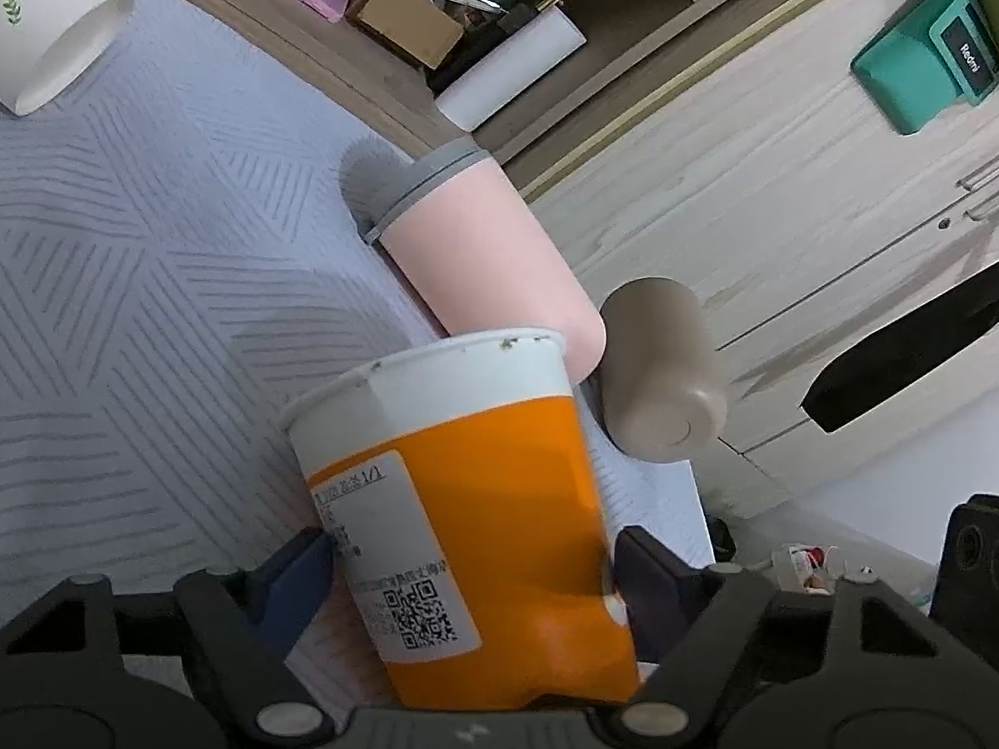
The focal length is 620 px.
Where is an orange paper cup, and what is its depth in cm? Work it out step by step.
Position in the image: (443, 461)
Endpoints: (344, 563), (599, 505)
Apparent size = sqrt((599 - 344)^2 + (563 - 505)^2) = 262 px
Real size ≈ 6.1 cm
Distance from the camera = focal length * real size / apparent size = 620 * 6.1 / 262 = 14.4 cm
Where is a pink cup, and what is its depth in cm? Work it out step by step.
Position in the image: (452, 224)
Endpoints: (405, 171), (585, 377)
Apparent size = sqrt((585 - 405)^2 + (377 - 171)^2) = 274 px
Real size ≈ 11.4 cm
Distance from the camera = focal length * real size / apparent size = 620 * 11.4 / 274 = 25.8 cm
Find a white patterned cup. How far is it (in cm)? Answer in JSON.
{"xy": [41, 24], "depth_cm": 11.5}
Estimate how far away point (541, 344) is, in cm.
14.8
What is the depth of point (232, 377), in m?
0.177
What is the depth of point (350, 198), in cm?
26.8
